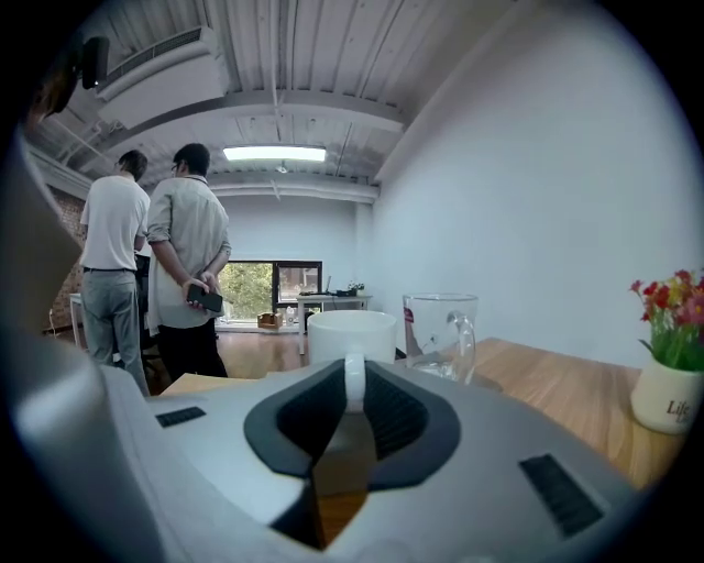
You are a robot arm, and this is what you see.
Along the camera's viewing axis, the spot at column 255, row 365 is 1559mm out.
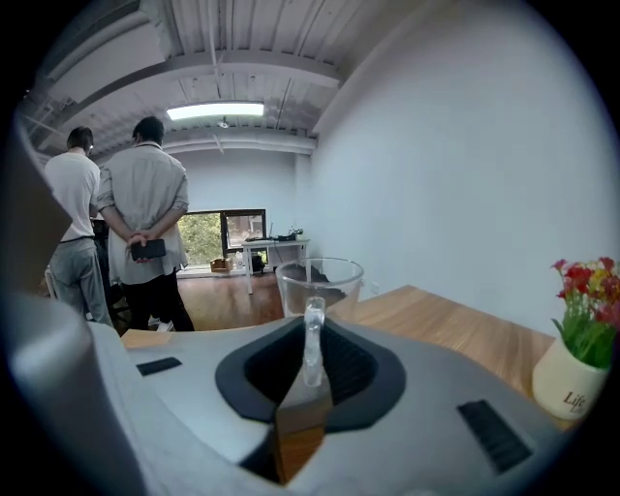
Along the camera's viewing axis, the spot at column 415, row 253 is 879mm out.
